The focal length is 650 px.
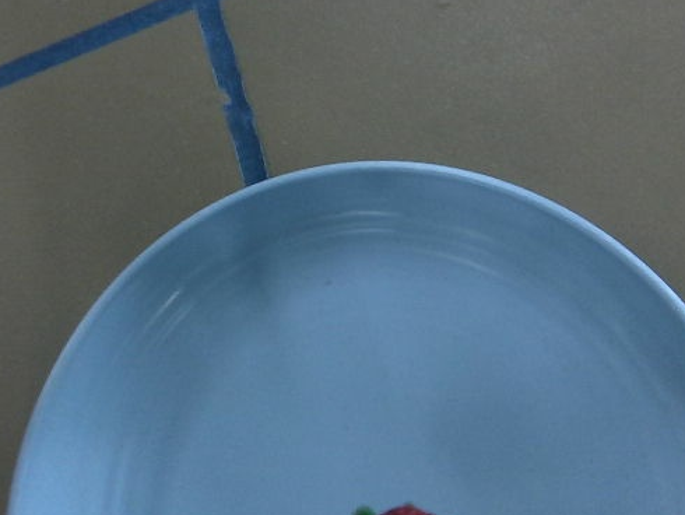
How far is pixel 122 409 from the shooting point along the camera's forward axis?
7.93 inches

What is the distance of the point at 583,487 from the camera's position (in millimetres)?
180

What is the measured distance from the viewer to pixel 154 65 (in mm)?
237

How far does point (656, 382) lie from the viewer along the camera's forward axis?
17.6 cm

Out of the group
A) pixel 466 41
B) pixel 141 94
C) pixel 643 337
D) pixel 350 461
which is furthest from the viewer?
pixel 141 94

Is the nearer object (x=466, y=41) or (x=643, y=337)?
(x=643, y=337)

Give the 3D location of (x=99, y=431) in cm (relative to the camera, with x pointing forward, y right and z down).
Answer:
(19.9, -7.4, 5.3)

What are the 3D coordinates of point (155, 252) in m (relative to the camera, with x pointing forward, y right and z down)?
(0.192, -0.055, -0.002)

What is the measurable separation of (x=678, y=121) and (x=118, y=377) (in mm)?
190

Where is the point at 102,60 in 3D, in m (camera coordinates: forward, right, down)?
(0.243, -0.091, -0.074)

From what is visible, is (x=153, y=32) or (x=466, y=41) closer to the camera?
(x=466, y=41)

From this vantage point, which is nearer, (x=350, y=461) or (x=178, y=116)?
(x=350, y=461)

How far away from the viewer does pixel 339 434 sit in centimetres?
19.6

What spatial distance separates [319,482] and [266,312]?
5.3 cm

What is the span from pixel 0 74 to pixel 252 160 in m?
0.11

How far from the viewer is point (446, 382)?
0.632 ft

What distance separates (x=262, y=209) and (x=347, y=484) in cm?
8.5

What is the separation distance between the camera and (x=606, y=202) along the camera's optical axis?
0.646 feet

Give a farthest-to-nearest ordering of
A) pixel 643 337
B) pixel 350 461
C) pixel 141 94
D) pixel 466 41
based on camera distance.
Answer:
pixel 141 94
pixel 466 41
pixel 350 461
pixel 643 337

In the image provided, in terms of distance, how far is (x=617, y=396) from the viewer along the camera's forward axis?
0.18 m

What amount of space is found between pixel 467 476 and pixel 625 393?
0.05 meters

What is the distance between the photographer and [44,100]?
0.802 ft

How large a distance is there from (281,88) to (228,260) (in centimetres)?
6.7
